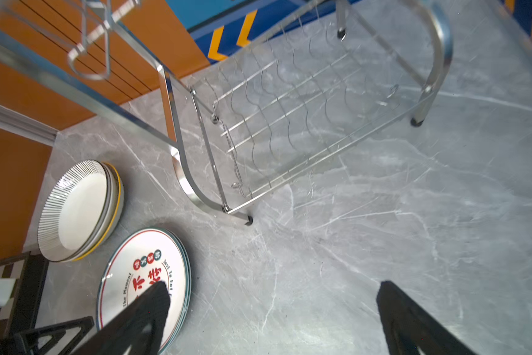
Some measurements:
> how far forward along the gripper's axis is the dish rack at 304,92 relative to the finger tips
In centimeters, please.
~37.3 centimeters.
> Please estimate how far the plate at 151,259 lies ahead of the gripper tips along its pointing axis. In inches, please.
~8.5 inches.
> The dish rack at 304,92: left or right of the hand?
Right.
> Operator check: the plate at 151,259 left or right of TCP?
Left.
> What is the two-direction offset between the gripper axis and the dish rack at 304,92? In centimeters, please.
Right: 5.2 centimeters / up: 4.1 centimeters.
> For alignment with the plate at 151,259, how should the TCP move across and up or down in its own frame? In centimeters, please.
Left: 23.7 centimeters / down: 21.6 centimeters.
